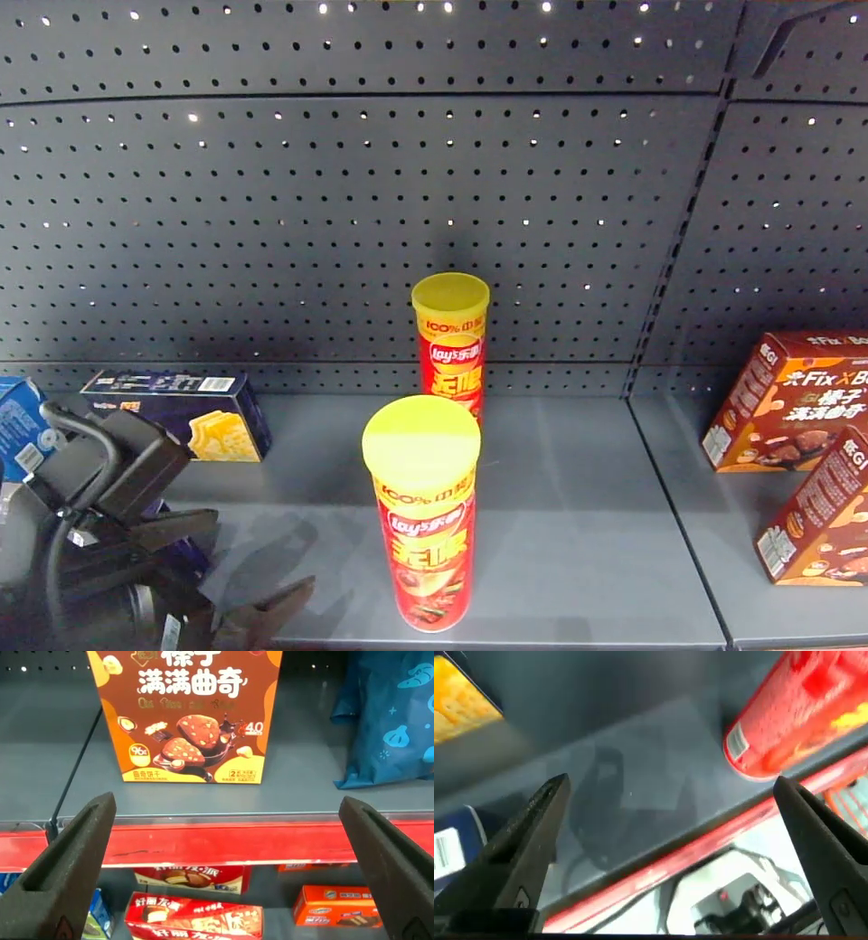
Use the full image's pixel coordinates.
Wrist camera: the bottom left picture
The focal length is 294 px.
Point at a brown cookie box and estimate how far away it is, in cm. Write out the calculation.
Position in the image: (191, 713)
Opposite edges: (105, 717), (270, 717)
Size in pixels = 270 - 105 = 165 px
Physical size ≈ 13.2 cm
Distance = focal length × physical size / size in pixels = 294 × 13.2 / 165 = 23.5 cm
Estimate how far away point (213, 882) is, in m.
0.61
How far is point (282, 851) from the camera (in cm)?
26.5
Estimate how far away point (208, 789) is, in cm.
28.2
